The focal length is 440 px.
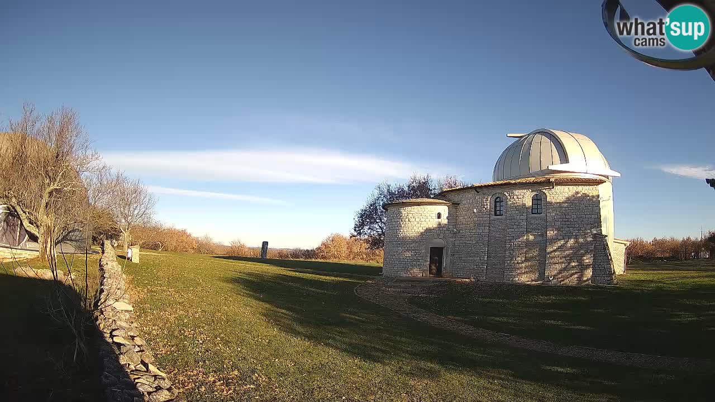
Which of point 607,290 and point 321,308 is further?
point 607,290

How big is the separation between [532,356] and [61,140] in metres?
19.2

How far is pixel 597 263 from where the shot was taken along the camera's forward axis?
73.0 ft

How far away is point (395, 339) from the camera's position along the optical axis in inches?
470

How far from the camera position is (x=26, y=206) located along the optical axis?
706 inches

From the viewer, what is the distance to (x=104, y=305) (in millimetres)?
9586

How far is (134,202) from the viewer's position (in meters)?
27.1

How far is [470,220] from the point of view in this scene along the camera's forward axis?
26938mm

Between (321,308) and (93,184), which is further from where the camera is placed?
(93,184)

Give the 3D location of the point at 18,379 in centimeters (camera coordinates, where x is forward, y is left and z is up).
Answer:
(671, 522, -275)

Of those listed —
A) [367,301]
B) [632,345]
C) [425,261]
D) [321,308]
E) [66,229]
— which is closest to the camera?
[632,345]

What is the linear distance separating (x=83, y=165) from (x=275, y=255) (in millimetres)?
36445

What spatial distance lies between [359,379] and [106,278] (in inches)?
337

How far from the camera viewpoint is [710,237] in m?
40.4

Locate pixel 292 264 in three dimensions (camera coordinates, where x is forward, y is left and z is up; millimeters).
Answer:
(35625, 5318, -5227)

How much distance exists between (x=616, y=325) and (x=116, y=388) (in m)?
14.3

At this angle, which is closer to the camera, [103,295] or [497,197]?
[103,295]

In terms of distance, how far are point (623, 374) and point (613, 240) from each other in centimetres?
2257

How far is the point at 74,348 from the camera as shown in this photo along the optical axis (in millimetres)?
8180

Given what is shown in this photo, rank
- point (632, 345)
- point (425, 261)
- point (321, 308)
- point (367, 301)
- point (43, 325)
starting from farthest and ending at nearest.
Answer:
point (425, 261) → point (367, 301) → point (321, 308) → point (632, 345) → point (43, 325)

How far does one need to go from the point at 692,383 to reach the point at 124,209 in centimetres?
2768

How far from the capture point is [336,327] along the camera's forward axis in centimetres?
1273

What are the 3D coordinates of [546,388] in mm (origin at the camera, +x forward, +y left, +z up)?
(8523, -3686, -3664)
